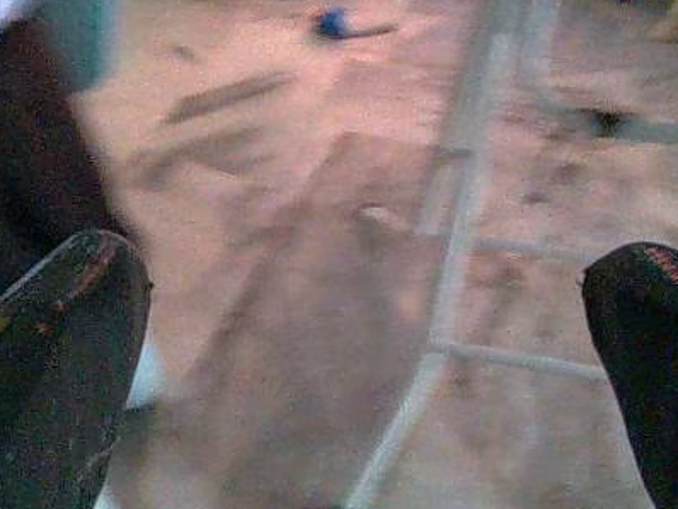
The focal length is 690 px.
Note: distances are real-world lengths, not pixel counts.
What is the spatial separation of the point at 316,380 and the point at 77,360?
0.91 m

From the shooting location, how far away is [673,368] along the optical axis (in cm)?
8.1

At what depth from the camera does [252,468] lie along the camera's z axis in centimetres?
87.5

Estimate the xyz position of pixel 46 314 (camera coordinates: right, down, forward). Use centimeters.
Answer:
(-3.1, 0.6, 7.2)

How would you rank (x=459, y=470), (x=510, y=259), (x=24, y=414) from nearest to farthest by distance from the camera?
(x=24, y=414)
(x=459, y=470)
(x=510, y=259)

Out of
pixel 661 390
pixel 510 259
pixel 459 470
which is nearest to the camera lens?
pixel 661 390

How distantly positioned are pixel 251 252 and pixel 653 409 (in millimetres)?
1072

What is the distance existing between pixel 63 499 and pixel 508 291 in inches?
42.83

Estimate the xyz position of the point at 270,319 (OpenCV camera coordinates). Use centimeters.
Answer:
(-10.3, 9.6, 103.9)

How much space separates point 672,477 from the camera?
0.273ft

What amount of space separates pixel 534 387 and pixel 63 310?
981mm

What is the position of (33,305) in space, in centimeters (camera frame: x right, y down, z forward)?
(-3.3, 0.5, 7.3)

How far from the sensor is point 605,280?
98mm

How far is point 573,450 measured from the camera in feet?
3.04

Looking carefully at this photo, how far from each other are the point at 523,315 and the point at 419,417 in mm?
259

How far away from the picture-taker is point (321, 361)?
99.0 centimetres

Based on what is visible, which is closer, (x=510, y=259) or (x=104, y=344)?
(x=104, y=344)

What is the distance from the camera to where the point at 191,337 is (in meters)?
1.00

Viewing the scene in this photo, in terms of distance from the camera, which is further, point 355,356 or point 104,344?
point 355,356

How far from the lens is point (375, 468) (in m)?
0.84

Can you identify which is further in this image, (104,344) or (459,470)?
(459,470)

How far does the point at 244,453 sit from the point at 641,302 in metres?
0.85

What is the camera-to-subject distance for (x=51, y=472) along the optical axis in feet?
0.23
